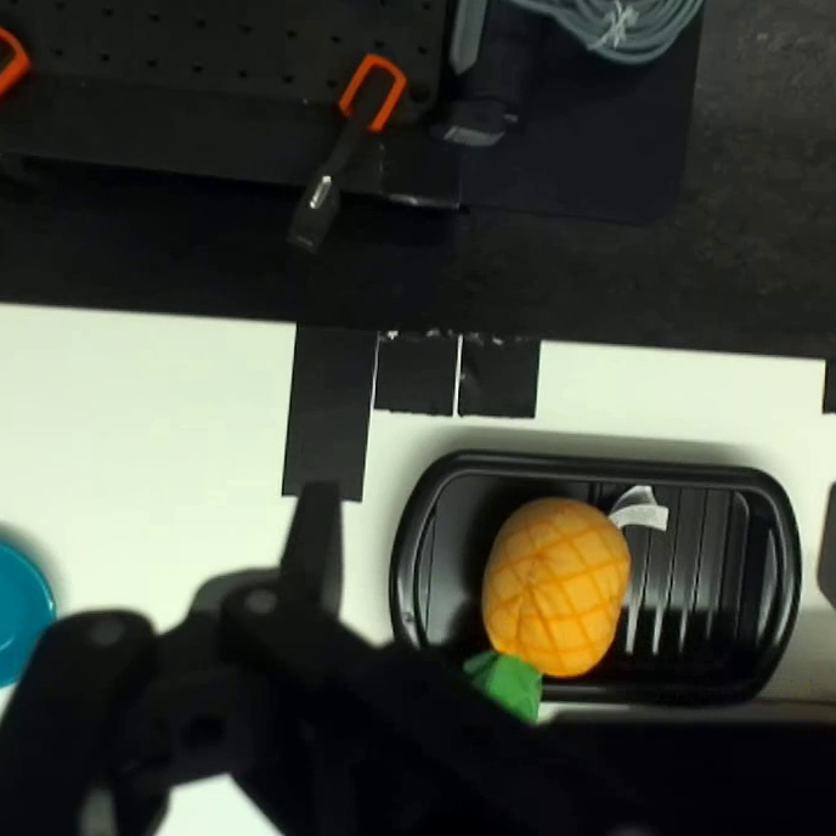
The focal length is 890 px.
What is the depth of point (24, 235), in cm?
128.5
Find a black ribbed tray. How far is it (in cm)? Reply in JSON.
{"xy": [779, 568], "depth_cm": 55.5}
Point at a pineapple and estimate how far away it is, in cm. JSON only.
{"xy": [554, 587], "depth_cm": 48.1}
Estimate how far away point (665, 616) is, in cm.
57.2
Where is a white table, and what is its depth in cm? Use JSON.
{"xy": [135, 435], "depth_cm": 53.8}
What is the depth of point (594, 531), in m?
0.493
